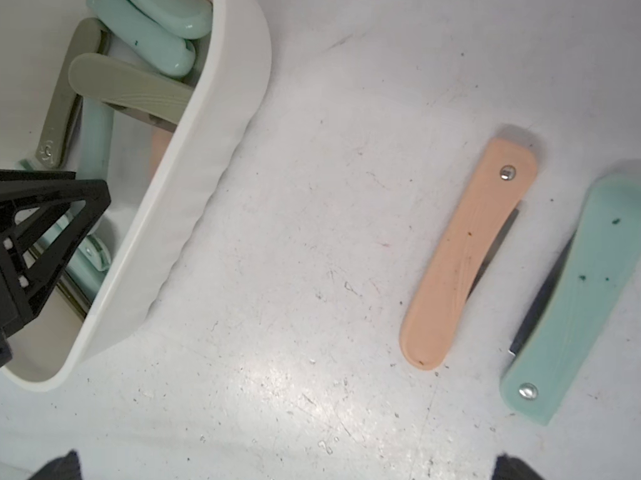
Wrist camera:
width of the peach knife at (468, 257) in scene (mm) = 20
the mint knife at (578, 295) distance from lens (mm) = 162
the mint knife at (578, 295) to the peach knife at (468, 257) straight line (mm) = 41
